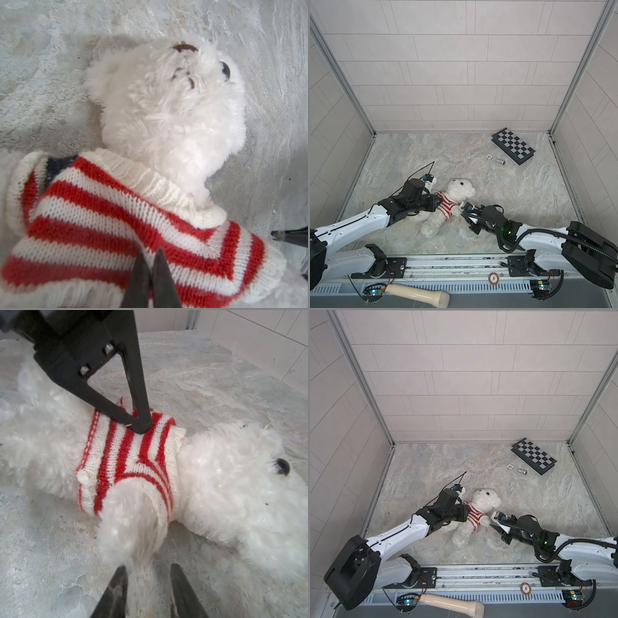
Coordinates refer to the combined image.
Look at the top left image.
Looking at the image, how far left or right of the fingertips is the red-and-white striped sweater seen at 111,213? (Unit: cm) 1.9 centimetres left.
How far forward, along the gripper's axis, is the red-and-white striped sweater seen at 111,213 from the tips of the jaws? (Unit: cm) 1.3 centimetres.
